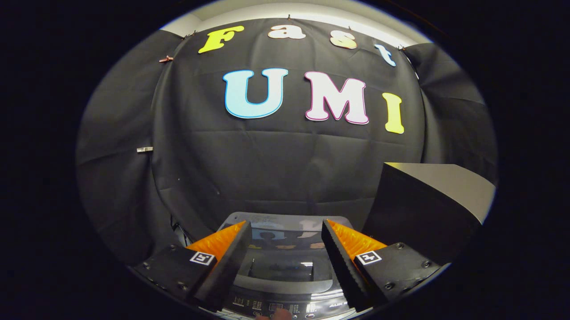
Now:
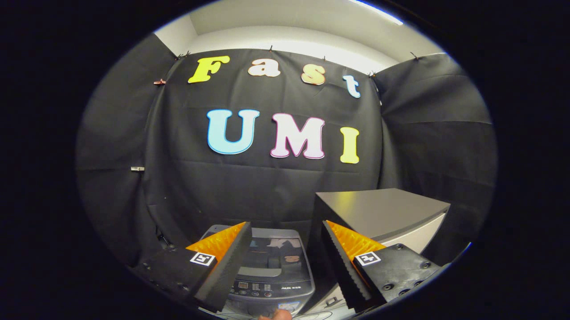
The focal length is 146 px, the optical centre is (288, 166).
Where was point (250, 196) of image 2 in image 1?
[282, 171]
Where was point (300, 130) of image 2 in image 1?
[339, 90]
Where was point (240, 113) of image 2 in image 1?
[264, 72]
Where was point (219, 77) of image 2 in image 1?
[234, 43]
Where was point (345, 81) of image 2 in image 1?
[378, 49]
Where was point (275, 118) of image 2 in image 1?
[308, 76]
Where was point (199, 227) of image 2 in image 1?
[217, 213]
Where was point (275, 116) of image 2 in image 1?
[308, 74]
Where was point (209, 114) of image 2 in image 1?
[226, 76]
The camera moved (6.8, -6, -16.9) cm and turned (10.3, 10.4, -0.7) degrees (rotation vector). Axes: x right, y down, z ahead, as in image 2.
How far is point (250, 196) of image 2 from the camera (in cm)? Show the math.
Match in image 1: (282, 171)
Lens distortion: too large to triangulate
Depth by eye ≈ 82.9 cm
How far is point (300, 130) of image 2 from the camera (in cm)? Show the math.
Match in image 1: (339, 90)
Lens distortion: too large to triangulate
Depth by eye ≈ 90.8 cm
